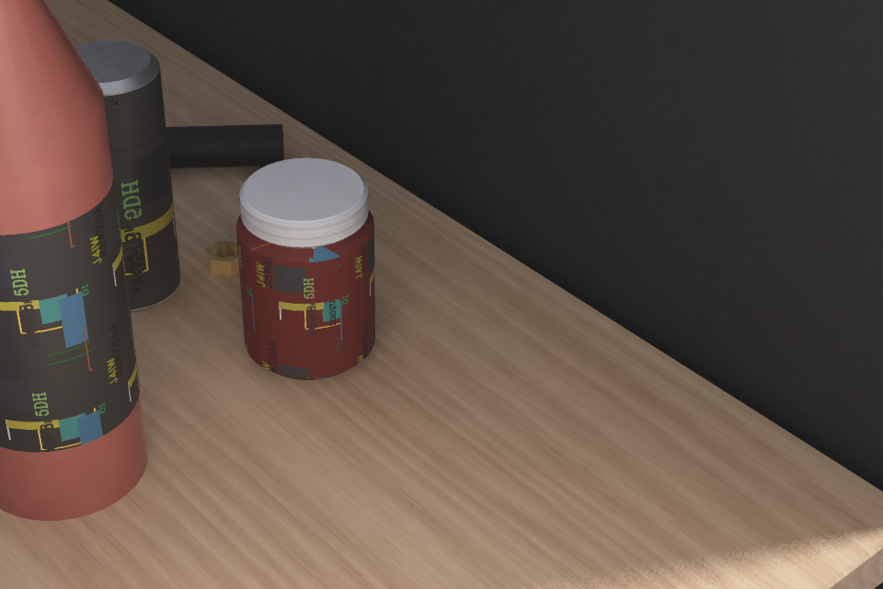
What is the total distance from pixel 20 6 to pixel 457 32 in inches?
12.58

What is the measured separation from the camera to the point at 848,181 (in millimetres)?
673

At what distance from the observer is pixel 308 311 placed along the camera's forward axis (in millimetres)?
736

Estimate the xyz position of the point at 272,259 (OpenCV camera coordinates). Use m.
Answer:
(-0.078, -0.016, 0.721)

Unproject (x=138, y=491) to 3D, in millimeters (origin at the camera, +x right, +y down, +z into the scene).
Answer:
(-136, 89, 700)

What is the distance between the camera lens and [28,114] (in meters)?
0.577

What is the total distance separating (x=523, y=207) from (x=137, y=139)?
0.724 feet

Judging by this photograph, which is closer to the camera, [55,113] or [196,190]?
[55,113]

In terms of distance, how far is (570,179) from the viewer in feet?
2.680

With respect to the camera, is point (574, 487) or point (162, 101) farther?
point (162, 101)

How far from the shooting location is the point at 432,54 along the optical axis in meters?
0.869

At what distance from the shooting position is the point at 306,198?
72.7 cm

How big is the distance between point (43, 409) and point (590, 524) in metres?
0.241

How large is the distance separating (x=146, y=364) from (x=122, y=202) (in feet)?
0.267

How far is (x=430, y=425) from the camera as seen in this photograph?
0.740m

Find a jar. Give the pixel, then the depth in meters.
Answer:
(306, 268), 0.721 meters

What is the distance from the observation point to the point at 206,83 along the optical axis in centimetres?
101.9
